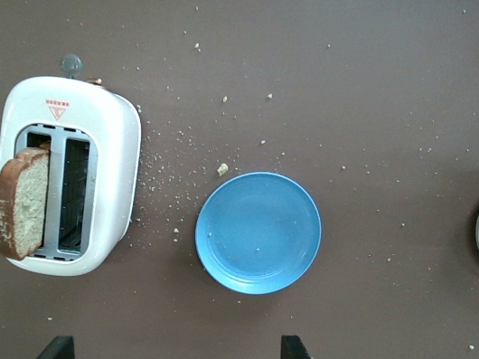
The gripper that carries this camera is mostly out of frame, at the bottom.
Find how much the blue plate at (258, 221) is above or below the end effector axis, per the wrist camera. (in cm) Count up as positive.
+1.1
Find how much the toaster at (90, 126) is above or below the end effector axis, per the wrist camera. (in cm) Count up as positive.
+13.3
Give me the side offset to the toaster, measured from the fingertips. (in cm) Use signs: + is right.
-10.6
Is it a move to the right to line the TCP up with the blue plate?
Yes
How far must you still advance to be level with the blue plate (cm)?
39.9
